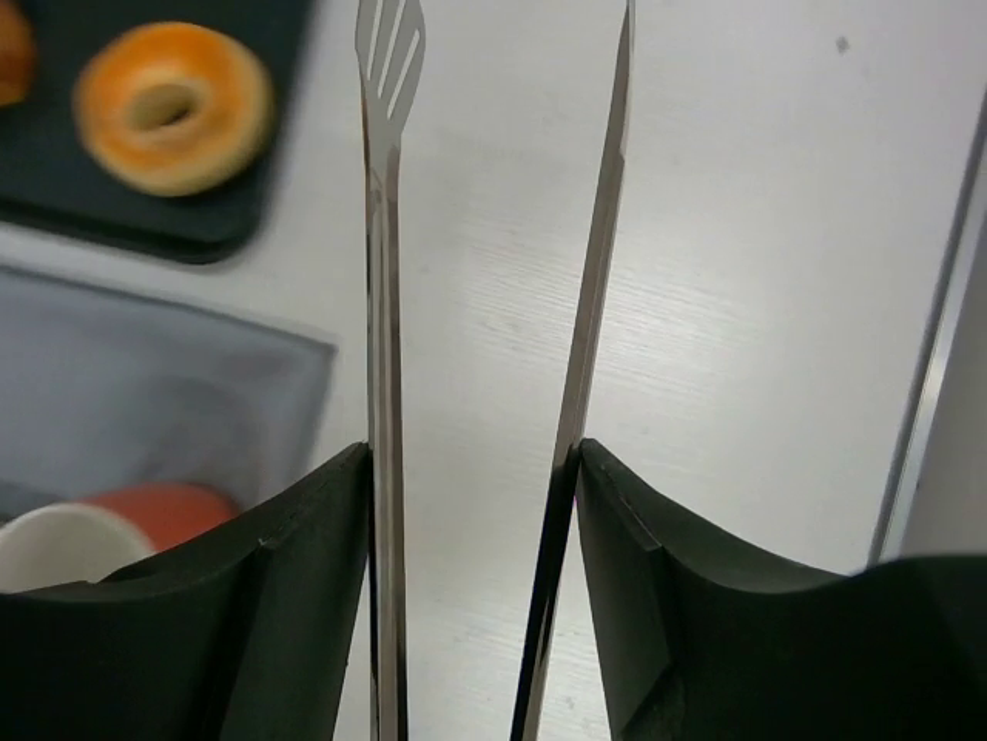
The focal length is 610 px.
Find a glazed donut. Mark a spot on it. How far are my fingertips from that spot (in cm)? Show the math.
Where the fingertips would meet: pixel (475, 454), depth ~ 14.9 cm
Glazed donut: pixel (176, 99), depth ~ 32.0 cm
Ahead = object depth - fingertip depth = 32.0 - 14.9 = 17.1 cm
Right of the fingertips ~ -16.4 cm
Down from the fingertips ~ -16.5 cm
Total distance = sqrt(ahead**2 + right**2 + down**2) = sqrt(17.1**2 + (-16.4)**2 + (-16.5)**2) = 28.9 cm
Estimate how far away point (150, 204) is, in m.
0.34
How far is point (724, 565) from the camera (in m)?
0.07
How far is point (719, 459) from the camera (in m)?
0.34
